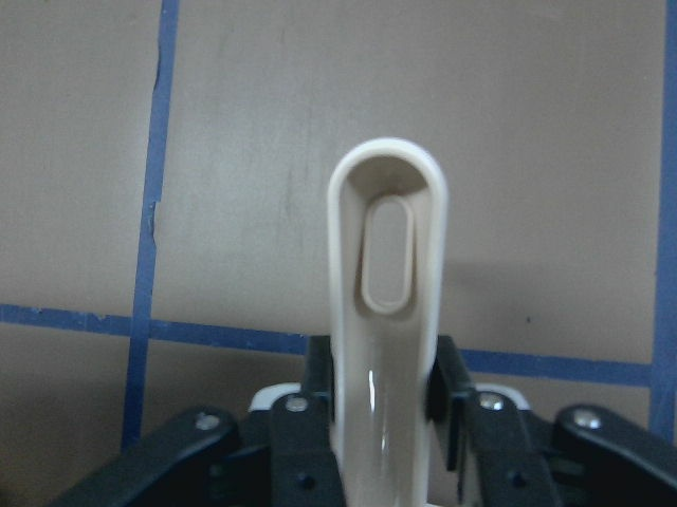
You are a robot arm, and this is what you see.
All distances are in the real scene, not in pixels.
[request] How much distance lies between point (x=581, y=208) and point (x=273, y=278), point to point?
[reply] approximately 14.6 centimeters
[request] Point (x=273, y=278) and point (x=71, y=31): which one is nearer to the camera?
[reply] point (x=273, y=278)
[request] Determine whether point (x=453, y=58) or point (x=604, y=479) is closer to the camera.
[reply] point (x=604, y=479)
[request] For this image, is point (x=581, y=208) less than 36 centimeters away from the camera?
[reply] yes
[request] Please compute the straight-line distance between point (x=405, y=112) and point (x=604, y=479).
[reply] approximately 18.2 centimeters
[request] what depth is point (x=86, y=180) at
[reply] approximately 26.4 centimeters
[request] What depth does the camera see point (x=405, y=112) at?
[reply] approximately 23.8 centimeters
